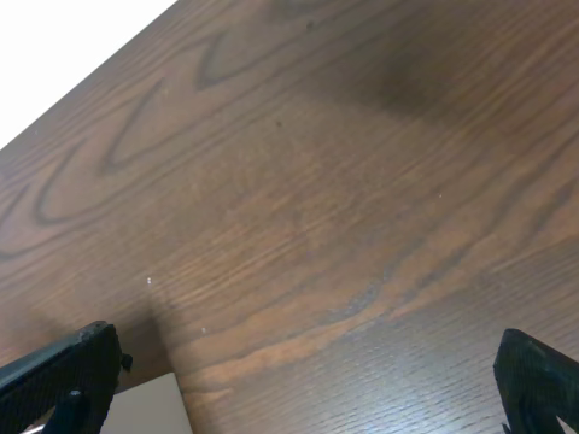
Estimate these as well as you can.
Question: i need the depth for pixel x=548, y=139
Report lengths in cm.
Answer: 24.5 cm.

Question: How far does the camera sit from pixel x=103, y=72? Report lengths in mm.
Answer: 410 mm.

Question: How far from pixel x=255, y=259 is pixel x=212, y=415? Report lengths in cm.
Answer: 13.3 cm.

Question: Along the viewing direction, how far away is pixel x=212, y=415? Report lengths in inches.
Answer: 12.7 in.

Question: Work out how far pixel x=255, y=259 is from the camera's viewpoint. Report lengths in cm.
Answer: 32.1 cm.

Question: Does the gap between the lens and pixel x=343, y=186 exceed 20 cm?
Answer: Yes.

